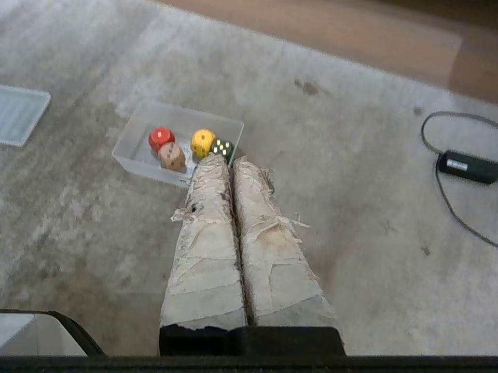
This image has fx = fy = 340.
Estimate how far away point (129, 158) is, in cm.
83.4
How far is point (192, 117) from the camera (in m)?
0.813
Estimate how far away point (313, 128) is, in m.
0.847
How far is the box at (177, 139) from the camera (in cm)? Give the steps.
Real size ≈ 18.8 cm
Edges: (167, 183), (185, 108)
Apparent size = √((185 - 167)² + (183 - 108)²) = 77 px
Depth = focal length · real size / apparent size = 340 · 18.8 / 77 = 83.0 cm
